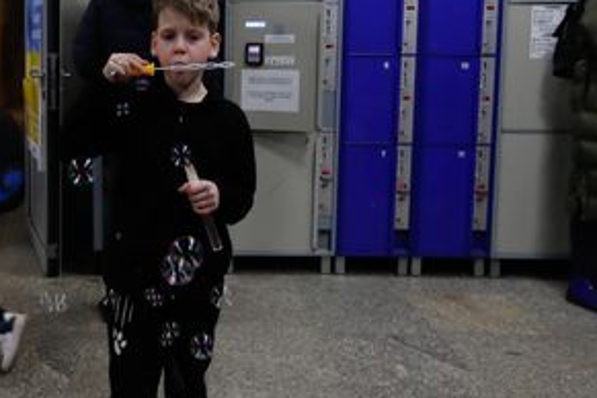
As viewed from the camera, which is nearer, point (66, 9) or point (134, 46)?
point (134, 46)

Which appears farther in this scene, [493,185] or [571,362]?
[493,185]

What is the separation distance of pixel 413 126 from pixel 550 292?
1.07 m

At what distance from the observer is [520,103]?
14.7ft

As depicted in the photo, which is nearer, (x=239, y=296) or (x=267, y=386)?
(x=267, y=386)

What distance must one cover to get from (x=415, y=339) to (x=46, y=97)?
2036mm

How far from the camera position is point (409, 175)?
14.8 feet

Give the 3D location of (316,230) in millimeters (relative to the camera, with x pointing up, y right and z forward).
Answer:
(-166, 89, 4494)

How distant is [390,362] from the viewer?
3297 mm

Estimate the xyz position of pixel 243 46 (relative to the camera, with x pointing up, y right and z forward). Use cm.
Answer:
(81, -29, 431)

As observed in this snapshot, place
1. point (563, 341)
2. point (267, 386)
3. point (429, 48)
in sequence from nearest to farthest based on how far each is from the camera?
point (267, 386) < point (563, 341) < point (429, 48)

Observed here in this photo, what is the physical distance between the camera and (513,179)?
4551 mm

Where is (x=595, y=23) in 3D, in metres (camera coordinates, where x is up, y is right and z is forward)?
(0.79, 1.31, 3.88)

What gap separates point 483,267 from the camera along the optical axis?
4630 millimetres

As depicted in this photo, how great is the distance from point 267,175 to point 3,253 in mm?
1598

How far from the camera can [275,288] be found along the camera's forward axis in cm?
423

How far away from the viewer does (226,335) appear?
3483 millimetres

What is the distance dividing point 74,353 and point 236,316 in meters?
0.83

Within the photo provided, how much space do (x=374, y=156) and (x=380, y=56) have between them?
0.53 metres

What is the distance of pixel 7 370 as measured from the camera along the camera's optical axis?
116 inches

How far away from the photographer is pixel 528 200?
4.56 meters

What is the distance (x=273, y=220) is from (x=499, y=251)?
3.94 ft

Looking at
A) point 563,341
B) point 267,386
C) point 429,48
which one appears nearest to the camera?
point 267,386
